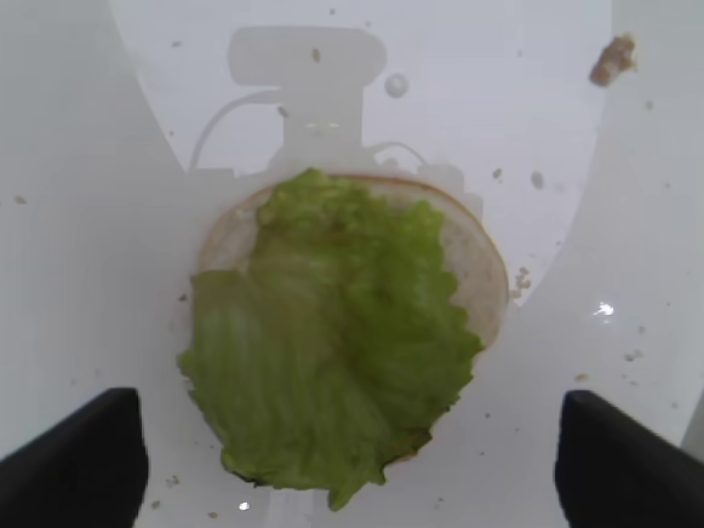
finger-to-lettuce gap: 40 millimetres
